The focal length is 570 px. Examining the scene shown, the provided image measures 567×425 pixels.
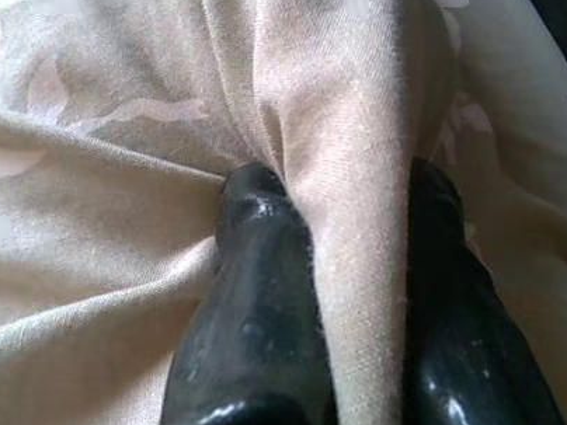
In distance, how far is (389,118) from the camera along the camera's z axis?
6.2 cm

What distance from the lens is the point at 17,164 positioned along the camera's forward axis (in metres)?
0.097

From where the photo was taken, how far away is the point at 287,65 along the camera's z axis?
0.240ft

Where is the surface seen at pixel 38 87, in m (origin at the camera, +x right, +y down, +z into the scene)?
(-0.043, -0.022, 0.100)

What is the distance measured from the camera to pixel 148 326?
8.9 cm

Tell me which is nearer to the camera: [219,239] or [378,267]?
[378,267]

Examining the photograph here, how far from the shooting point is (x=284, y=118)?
0.071 m

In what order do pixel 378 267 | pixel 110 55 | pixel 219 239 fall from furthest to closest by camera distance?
pixel 110 55 → pixel 219 239 → pixel 378 267

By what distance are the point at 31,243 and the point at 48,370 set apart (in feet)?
0.071

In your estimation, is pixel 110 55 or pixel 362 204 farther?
pixel 110 55

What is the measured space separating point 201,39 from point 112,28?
18mm

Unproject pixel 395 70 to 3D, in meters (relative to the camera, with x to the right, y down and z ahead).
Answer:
(0.013, -0.017, 0.064)

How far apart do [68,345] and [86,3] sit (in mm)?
61

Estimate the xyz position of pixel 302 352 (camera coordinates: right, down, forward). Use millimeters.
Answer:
(2, 14, 56)

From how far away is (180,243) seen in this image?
0.096 m

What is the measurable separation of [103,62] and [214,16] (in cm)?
2.3

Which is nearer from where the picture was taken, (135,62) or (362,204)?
(362,204)

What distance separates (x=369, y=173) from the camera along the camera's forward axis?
6.0cm

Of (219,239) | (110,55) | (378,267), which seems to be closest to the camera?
(378,267)

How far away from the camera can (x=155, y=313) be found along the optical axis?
0.295ft

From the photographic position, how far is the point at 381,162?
60 millimetres

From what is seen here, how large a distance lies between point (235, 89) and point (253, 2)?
1.4 cm
